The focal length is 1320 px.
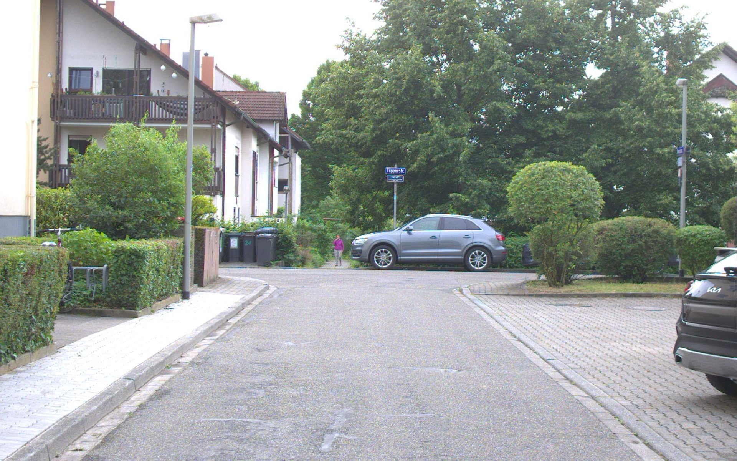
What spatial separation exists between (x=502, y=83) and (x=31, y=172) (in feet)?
66.0

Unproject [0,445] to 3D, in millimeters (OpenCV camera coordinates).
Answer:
(-2256, 1341, 8111)

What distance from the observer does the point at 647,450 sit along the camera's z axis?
8892 millimetres

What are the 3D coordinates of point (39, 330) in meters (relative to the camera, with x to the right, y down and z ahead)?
(-2.86, 0.91, 11.53)

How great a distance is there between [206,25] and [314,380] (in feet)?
34.8

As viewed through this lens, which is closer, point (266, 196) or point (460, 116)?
point (460, 116)

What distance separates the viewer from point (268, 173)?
73.6 meters

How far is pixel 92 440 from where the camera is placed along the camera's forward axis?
8968 mm

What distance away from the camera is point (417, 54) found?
40.0 meters

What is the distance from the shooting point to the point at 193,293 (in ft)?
69.2

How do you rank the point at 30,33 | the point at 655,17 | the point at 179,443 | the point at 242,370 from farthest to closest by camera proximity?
the point at 655,17, the point at 30,33, the point at 242,370, the point at 179,443

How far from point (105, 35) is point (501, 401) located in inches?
1793

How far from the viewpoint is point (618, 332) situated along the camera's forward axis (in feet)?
59.0

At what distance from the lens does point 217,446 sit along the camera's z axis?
337 inches

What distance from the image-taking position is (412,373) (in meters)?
12.4

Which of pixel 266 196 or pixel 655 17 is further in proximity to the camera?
pixel 266 196

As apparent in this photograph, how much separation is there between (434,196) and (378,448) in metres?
33.6

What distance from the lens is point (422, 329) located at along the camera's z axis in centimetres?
1707

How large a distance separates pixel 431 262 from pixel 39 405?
27.0m

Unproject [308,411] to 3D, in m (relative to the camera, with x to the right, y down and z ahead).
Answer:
(-0.43, 1.39, 9.93)

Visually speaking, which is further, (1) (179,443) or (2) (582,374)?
(2) (582,374)

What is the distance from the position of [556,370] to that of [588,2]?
29.1m

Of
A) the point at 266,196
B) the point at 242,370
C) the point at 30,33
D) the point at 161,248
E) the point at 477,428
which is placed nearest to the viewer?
the point at 477,428
